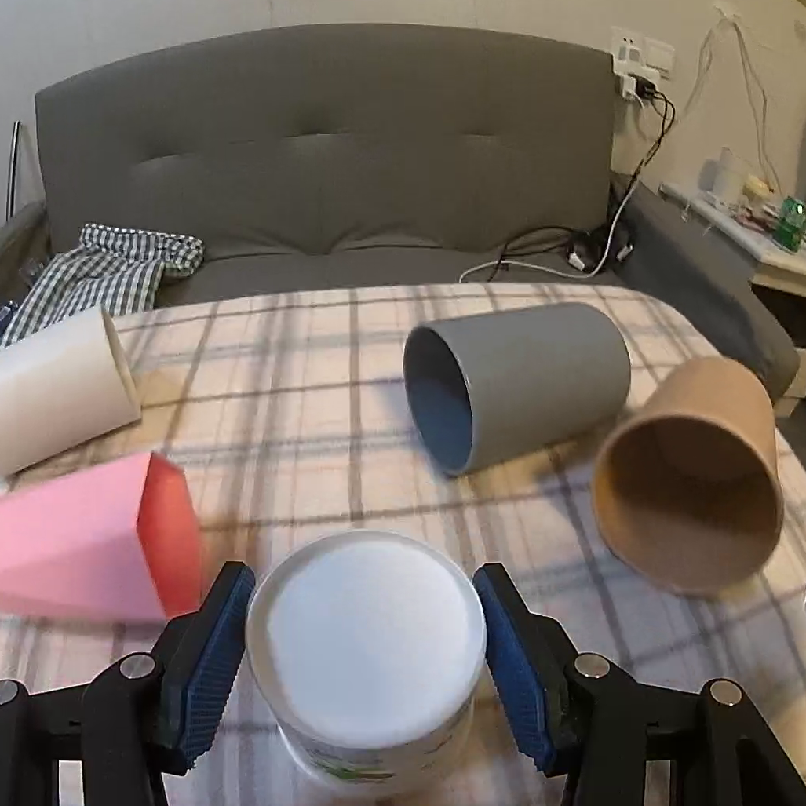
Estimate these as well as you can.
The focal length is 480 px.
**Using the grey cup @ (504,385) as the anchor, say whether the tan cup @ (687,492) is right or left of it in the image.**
right

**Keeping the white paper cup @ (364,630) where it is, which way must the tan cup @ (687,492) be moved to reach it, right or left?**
left

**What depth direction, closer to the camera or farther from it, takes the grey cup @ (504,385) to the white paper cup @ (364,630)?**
closer

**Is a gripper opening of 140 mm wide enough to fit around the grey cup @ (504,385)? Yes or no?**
yes

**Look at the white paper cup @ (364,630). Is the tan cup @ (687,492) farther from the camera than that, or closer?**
farther

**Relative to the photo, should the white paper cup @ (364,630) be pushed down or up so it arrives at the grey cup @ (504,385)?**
up

